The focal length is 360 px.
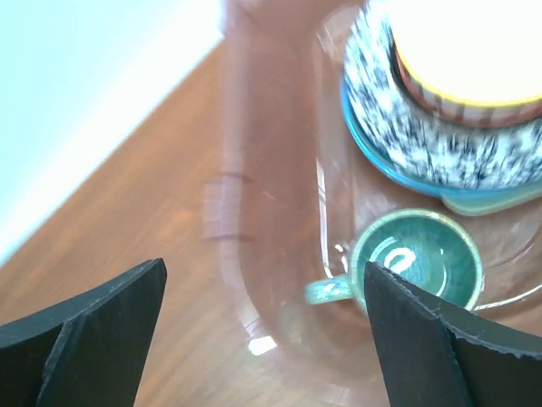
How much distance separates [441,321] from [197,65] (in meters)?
0.465

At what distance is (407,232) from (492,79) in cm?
14.2

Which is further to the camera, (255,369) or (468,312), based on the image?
(255,369)

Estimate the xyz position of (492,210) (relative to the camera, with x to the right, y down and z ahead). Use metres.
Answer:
(0.195, 0.006, 0.303)

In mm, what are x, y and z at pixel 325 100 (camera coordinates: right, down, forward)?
(62, -117, 404)

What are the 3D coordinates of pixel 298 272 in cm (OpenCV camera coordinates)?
(2.9, 7.2, 37.2)

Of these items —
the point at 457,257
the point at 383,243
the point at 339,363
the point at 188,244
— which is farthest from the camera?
the point at 188,244

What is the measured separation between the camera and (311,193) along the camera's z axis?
0.385 m

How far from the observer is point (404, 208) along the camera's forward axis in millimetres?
351

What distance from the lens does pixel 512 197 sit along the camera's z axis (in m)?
0.291

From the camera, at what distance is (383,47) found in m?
0.319

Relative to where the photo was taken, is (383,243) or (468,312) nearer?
(468,312)

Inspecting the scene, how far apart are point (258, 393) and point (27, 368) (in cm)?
33.4

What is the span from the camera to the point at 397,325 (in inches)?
4.13

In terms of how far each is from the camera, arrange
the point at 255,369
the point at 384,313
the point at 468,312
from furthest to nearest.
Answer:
the point at 255,369 → the point at 384,313 → the point at 468,312

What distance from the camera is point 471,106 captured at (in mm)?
198

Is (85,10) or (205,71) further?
(205,71)

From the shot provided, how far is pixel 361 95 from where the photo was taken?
31.2cm

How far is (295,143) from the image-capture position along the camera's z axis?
0.404 metres

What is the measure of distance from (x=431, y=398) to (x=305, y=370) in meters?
0.292

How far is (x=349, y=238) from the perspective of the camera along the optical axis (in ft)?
1.187

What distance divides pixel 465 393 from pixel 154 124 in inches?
18.61

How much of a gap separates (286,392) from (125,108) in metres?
0.407
